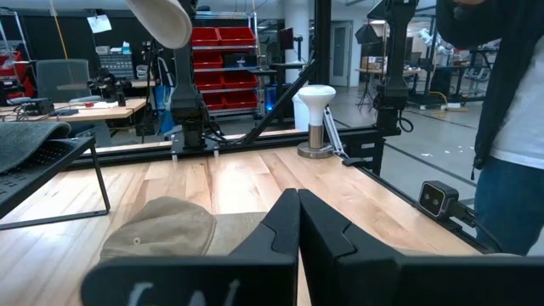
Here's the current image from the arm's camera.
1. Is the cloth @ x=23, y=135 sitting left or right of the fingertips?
Compared with the jaws, the cloth @ x=23, y=135 is off to the left.
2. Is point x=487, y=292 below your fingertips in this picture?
Yes.
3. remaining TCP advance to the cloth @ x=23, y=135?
The along-axis distance from the fingertips to the cloth @ x=23, y=135 works out to 0.23 meters.
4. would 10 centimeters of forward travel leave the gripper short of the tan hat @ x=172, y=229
yes
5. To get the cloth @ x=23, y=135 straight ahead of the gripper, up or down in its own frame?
In the tool frame, the vertical direction toward the cloth @ x=23, y=135 is down.
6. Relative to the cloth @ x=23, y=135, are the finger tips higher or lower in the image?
The finger tips are lower in the image.
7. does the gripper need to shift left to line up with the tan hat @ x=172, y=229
yes
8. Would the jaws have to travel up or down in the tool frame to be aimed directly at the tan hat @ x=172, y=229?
To aim directly at the tan hat @ x=172, y=229, the end effector must shift, in its own frame, down.
